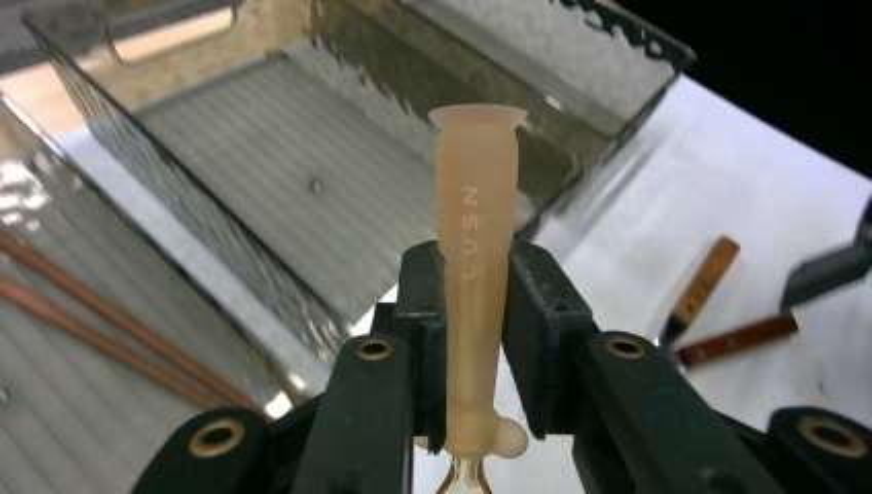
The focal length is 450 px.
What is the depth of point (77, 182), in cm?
19.8
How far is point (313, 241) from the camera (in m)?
0.268
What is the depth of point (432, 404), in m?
0.076
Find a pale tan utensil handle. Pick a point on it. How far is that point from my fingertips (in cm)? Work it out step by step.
Where the fingertips would meet: at (473, 276), depth ≈ 11.4 cm
Pale tan utensil handle: at (474, 248), depth ≈ 8.5 cm
Forward = object depth − fingertip depth = 8.5 − 11.4 = -2.9 cm
Right of the fingertips ≈ -0.2 cm
Down from the fingertips ≈ -0.7 cm
Total distance = √(forward² + right² + down²) = √((-2.9)² + (-0.2)² + (-0.7)²) = 3.0 cm
